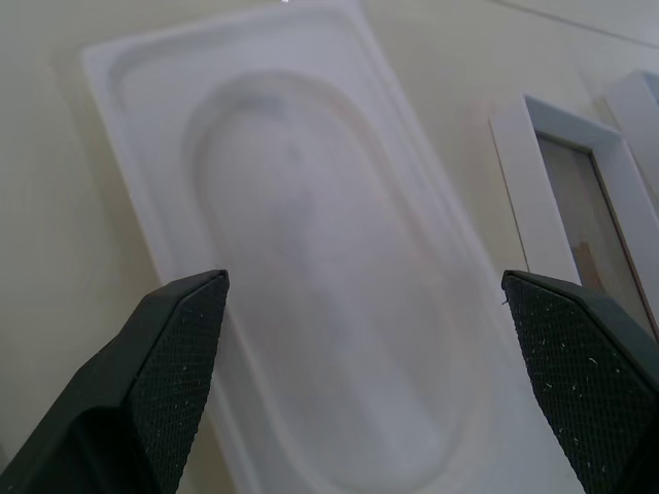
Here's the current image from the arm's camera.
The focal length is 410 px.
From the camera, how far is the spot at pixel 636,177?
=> The spot at pixel 636,177 sits about 9.3 inches away.
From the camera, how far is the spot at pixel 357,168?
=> The spot at pixel 357,168 sits about 5.6 inches away.
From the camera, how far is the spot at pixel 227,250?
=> The spot at pixel 227,250 sits about 4.4 inches away.
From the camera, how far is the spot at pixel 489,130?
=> The spot at pixel 489,130 sits about 8.0 inches away.
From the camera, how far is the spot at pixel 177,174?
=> The spot at pixel 177,174 sits about 4.2 inches away.
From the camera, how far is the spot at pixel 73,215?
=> The spot at pixel 73,215 sits about 3.9 inches away.
